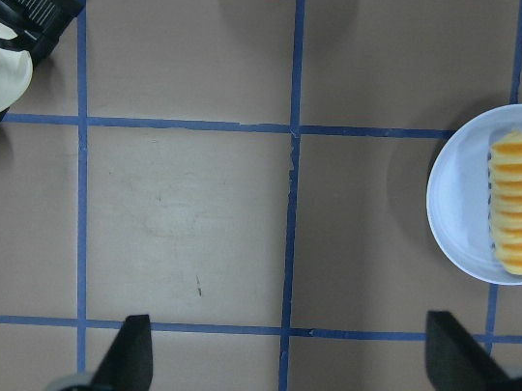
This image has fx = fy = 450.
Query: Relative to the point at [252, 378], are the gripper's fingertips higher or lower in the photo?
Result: In the photo, the gripper's fingertips appear higher than the point at [252, 378].
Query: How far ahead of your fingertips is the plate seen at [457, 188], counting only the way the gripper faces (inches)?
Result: The remaining forward travel before the fingers are even with the plate seen at [457, 188] is 13.8 inches.
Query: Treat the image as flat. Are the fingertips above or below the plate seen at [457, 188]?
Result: In the image, the fingertips are below the plate seen at [457, 188].
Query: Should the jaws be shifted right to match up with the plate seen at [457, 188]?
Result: yes
